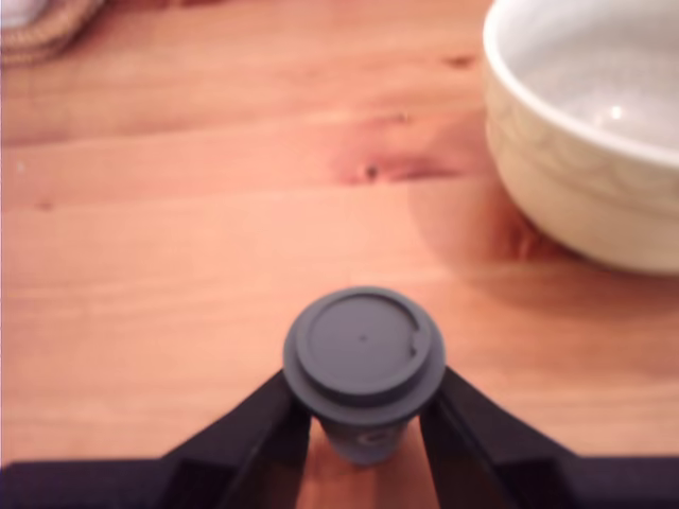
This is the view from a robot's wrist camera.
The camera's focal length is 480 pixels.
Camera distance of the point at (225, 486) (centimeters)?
approximately 7.2 centimeters

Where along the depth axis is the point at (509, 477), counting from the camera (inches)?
approximately 2.8 inches

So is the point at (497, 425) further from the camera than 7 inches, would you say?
no

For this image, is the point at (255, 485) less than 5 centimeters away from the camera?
no

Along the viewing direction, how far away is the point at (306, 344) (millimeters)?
approximately 96 millimeters

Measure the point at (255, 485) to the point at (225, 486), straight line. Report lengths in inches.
approximately 0.5 inches

